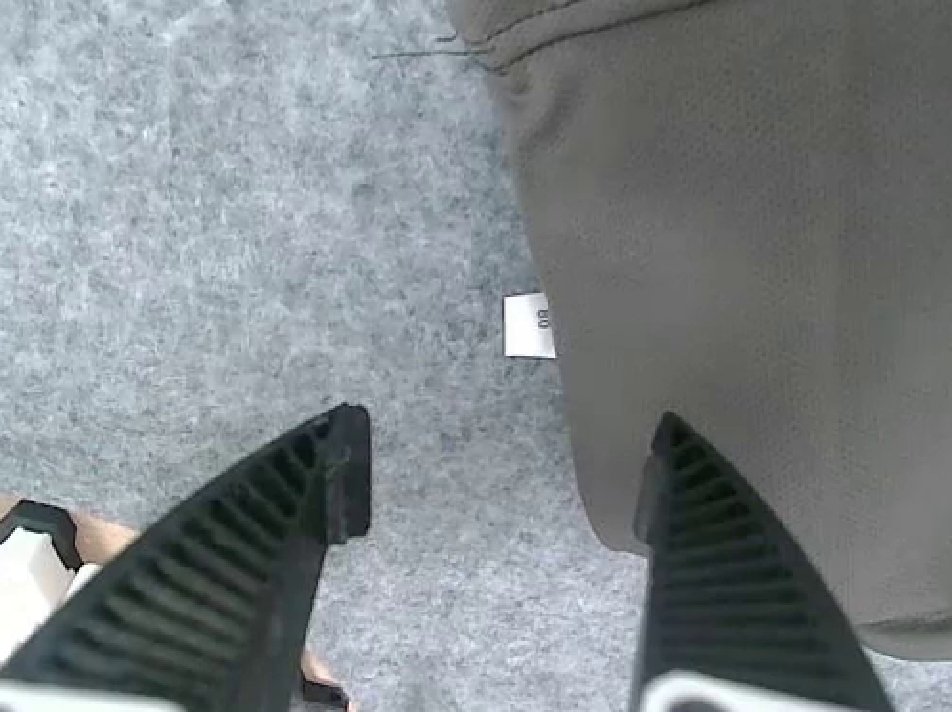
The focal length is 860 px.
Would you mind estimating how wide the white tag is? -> 1.1 cm.
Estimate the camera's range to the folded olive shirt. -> 17.0 cm.
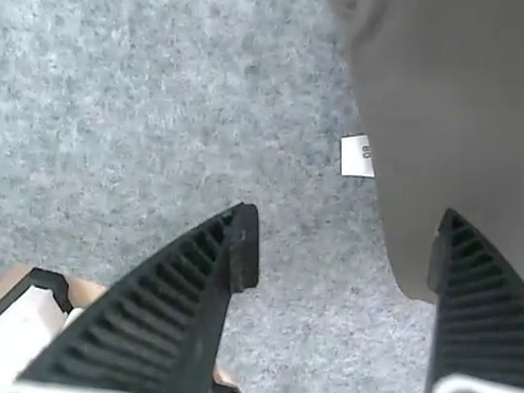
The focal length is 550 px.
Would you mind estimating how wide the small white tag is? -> 1.1 cm.
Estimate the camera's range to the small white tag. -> 19.6 cm.
